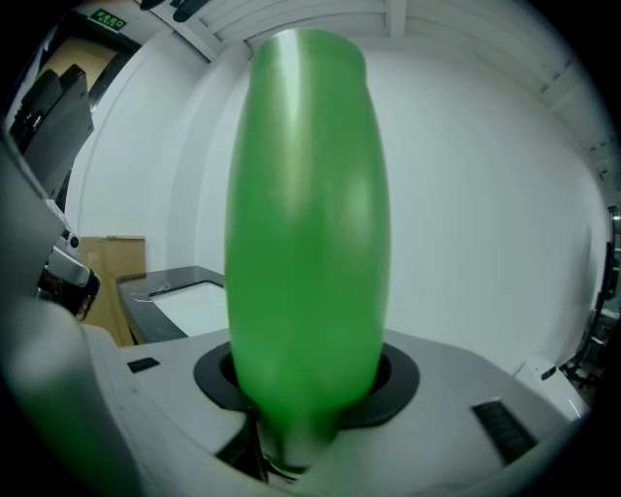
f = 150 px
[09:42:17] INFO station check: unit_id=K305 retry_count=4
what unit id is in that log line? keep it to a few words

unit id is K305

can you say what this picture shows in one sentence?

a fisheye view of a tall, shiny green object standing upright in a black ring-shaped part on a grey device, with white walls and some equipment around it.

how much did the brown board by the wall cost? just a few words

can't tell from the photo

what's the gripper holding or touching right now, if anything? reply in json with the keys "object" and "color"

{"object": "tall rounded cylinder-like item", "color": "green"}

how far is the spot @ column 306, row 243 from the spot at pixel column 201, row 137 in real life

About 46.5 inches, straight-line.

